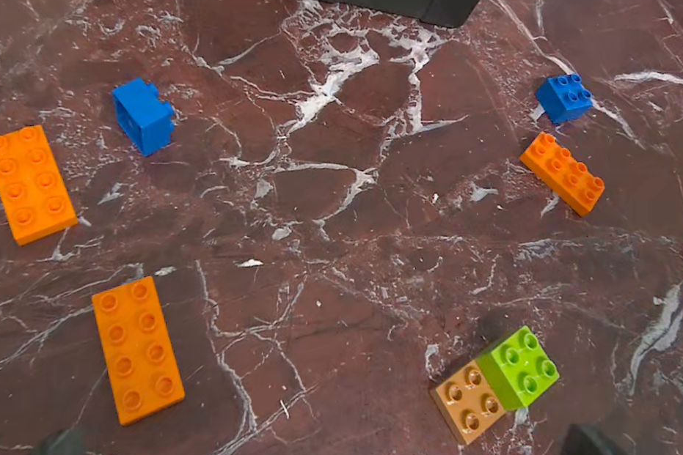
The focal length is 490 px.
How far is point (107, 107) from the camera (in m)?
0.329
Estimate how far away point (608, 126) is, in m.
0.443
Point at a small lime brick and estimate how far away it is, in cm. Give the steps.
Pixel: (523, 369)
Opposite edges: (492, 388), (545, 353)
Apparent size = sqrt((545 - 492)**2 + (388 - 353)**2) = 64 px
Physical size ~ 3.7 cm
Distance from the camera = focal length * physical size / apparent size = 490 * 3.7 / 64 = 28.3 cm
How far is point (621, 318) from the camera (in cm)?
35.0
